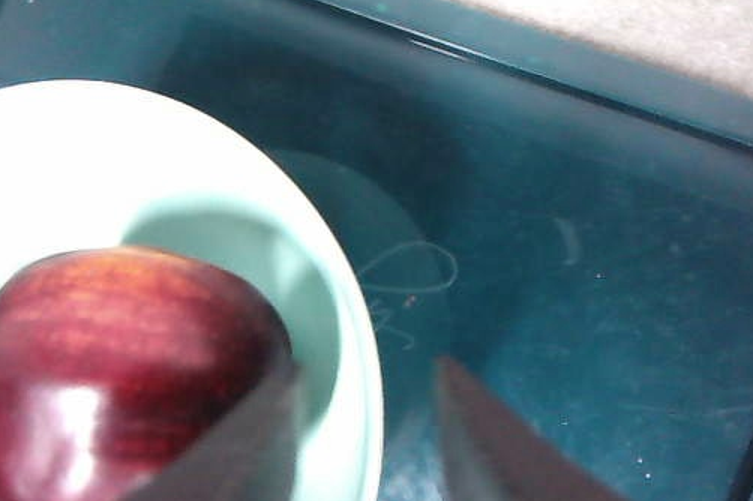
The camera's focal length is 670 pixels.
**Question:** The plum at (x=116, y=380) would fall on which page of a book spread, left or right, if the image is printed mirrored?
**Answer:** right

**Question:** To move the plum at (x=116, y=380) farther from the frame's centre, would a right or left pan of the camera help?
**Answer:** right

